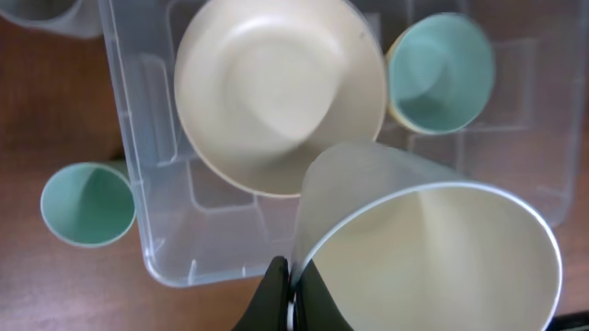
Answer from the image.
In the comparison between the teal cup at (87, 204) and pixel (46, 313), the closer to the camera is the teal cup at (87, 204).
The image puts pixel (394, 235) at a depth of sixteen centimetres.
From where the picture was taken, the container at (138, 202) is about twenty-two centimetres away.
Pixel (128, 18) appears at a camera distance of thirty-one centimetres.
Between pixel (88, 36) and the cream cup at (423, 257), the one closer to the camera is the cream cup at (423, 257).
